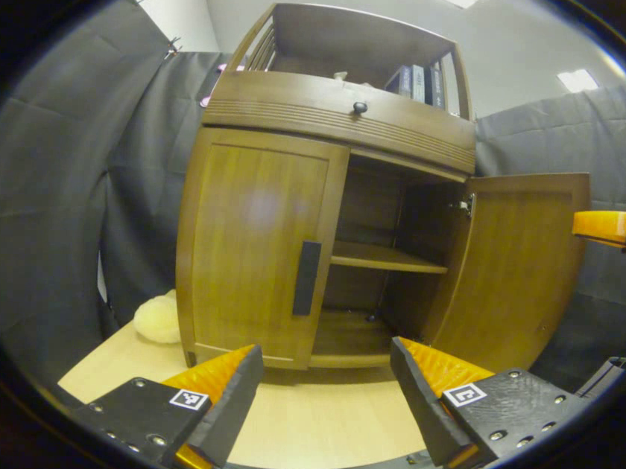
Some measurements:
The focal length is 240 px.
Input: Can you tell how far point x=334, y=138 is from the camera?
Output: 390 millimetres.
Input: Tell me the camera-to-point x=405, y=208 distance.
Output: 748 millimetres.
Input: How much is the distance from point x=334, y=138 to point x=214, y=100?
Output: 243 millimetres.
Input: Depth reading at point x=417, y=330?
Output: 546 millimetres.
